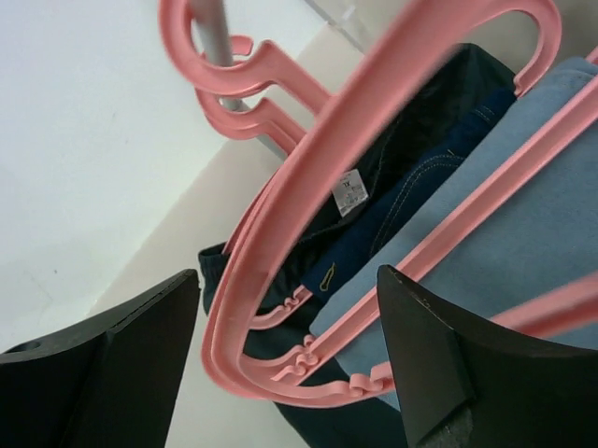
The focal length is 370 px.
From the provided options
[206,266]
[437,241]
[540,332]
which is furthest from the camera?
[206,266]

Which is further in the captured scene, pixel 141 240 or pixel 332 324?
pixel 141 240

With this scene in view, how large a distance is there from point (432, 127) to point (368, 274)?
0.19 meters

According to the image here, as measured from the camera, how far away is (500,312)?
0.781 ft

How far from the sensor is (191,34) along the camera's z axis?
0.23 m

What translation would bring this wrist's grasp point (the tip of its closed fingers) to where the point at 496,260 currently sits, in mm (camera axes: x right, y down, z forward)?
(127, 2, 80)

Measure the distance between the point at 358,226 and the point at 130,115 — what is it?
42.2 centimetres

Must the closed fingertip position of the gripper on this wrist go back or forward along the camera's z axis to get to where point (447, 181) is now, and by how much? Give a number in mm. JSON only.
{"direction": "forward", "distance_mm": 94}

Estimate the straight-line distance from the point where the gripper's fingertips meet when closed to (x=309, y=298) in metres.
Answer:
0.27

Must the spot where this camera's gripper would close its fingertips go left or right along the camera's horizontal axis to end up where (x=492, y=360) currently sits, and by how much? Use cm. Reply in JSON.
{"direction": "right", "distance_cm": 3.6}

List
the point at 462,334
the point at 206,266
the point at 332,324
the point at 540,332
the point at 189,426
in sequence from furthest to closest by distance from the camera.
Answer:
1. the point at 189,426
2. the point at 206,266
3. the point at 332,324
4. the point at 540,332
5. the point at 462,334

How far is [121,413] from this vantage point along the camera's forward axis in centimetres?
8.5

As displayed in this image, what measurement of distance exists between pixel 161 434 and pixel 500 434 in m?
0.09

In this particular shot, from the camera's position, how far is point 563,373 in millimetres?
45

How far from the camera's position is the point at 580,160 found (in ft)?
0.67

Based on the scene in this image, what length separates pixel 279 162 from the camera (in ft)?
1.77

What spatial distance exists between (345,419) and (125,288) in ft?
1.16

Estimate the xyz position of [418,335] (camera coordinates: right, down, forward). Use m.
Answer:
(0.031, 0.029, 0.097)

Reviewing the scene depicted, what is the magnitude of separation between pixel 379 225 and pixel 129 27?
1.683 feet

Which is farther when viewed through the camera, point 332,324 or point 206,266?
point 206,266

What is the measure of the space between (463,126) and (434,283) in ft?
0.50

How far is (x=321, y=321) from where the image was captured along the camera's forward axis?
28.2cm

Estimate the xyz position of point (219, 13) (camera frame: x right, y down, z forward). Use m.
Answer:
(-0.048, -0.125, 0.214)

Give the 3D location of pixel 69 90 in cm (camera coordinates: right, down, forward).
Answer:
(-35.8, -21.1, 56.5)

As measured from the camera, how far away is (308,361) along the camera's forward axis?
275 mm

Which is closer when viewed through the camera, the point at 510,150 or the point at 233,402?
the point at 510,150

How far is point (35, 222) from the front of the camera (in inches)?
22.30
